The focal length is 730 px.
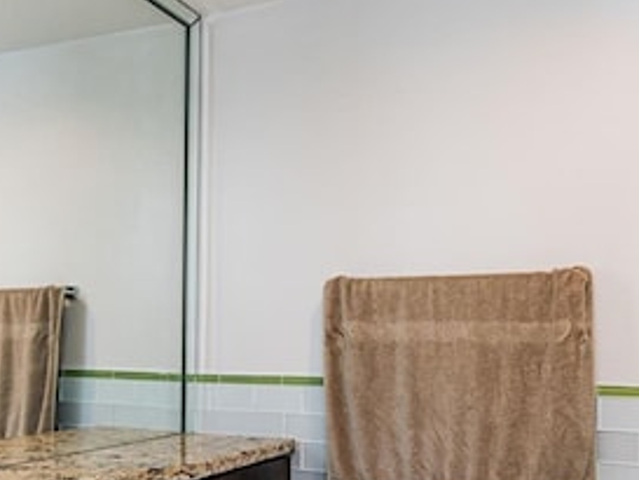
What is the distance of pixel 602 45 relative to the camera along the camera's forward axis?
175 cm

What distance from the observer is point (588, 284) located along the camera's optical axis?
163 cm

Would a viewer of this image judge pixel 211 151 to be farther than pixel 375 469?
Yes

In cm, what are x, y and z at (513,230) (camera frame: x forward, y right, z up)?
(179, 49, 2)

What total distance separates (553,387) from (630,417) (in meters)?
0.20

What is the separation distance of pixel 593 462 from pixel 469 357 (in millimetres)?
367

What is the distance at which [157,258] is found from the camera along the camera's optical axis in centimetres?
221

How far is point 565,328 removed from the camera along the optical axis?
163cm

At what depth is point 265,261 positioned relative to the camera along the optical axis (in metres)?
2.12

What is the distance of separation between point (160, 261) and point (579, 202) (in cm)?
122

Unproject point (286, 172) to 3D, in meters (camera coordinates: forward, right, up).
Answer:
(2.12, -0.09, 0.19)

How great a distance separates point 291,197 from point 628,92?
930mm

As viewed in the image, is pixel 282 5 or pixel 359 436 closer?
pixel 359 436

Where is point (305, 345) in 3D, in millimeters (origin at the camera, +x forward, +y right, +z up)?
(2031, -36, -300)

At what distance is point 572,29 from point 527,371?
84 cm

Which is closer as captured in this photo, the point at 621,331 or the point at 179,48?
the point at 621,331

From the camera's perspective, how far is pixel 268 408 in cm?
206

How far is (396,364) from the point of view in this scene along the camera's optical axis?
1.79 meters

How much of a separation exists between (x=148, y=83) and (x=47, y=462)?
118cm

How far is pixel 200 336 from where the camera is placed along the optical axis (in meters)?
2.20

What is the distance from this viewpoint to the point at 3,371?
1808 millimetres
